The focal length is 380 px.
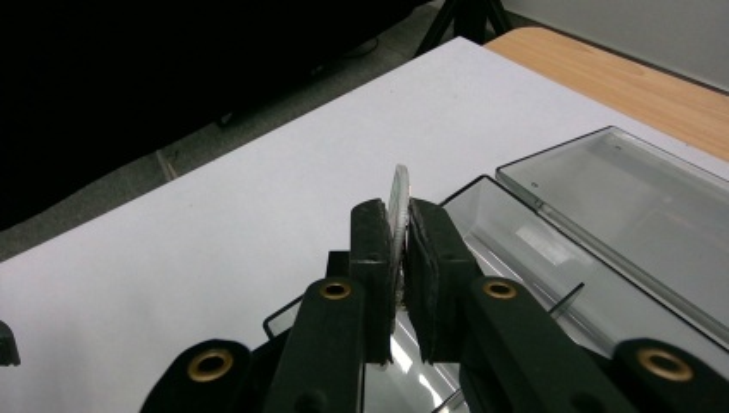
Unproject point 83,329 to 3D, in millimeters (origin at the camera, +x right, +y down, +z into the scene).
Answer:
(-157, 69, 207)

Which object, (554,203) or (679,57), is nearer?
(554,203)

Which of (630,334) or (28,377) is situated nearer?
(630,334)

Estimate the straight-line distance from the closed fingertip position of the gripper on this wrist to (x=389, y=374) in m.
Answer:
0.090

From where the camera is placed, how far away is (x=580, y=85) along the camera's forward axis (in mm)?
315

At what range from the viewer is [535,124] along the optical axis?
263 mm

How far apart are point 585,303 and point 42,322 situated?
0.292 m

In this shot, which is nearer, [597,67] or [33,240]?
[597,67]

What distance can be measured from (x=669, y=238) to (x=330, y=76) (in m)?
1.460

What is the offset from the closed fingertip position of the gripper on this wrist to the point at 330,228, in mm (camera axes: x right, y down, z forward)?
(-29, 7, 118)

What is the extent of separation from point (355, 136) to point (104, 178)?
132.6 cm

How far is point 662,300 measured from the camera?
13.7 cm

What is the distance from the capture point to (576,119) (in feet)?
0.855

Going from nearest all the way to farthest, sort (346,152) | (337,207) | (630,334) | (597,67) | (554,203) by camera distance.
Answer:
(630,334)
(554,203)
(337,207)
(346,152)
(597,67)

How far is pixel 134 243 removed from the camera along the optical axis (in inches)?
9.57

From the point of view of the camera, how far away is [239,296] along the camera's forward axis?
20.8cm

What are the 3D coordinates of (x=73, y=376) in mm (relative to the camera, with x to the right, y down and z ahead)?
(-150, 88, 191)

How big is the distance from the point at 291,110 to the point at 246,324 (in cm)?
128.5

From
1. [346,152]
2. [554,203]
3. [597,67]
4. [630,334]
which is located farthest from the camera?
[597,67]

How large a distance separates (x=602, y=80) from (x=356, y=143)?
22.1 cm

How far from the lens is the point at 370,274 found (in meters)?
0.076

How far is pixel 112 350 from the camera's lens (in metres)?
0.197

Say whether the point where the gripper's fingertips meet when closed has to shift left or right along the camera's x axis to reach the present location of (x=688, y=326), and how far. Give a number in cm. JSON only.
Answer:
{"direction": "right", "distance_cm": 10.5}

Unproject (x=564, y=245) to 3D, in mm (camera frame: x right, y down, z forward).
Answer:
(87, 17, 161)

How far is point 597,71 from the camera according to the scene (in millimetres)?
324

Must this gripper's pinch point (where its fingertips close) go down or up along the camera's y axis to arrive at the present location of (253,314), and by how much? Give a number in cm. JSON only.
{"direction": "down", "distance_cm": 5.1}
